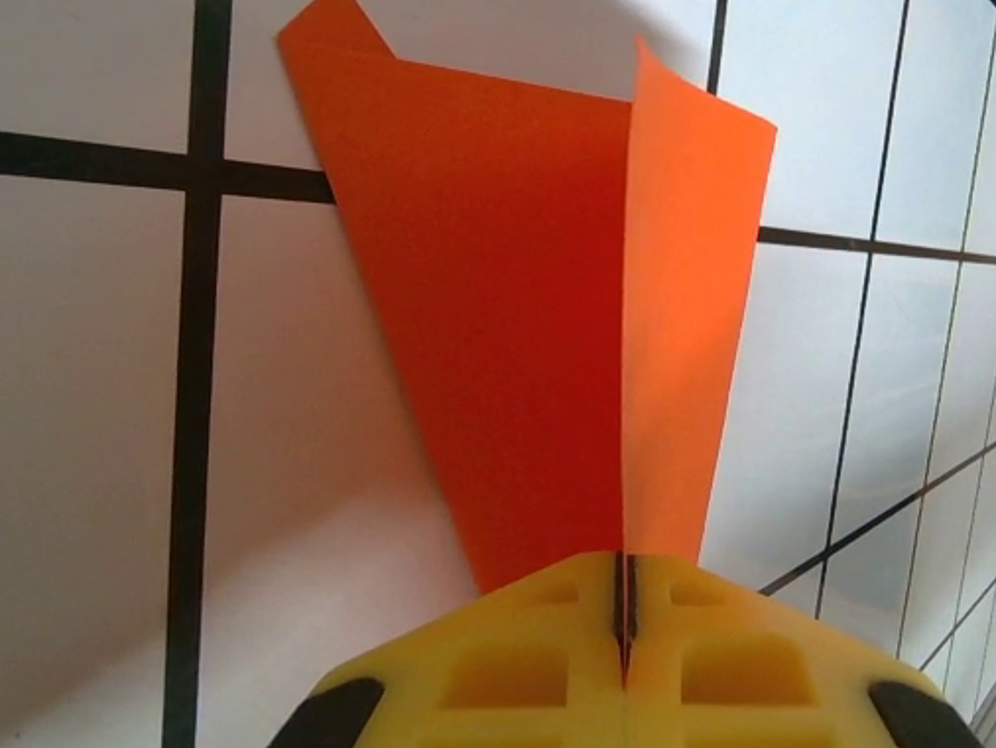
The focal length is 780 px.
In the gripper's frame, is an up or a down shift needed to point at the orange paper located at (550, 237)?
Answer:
up
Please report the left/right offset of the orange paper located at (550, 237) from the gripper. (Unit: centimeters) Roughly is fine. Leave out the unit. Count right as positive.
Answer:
-1
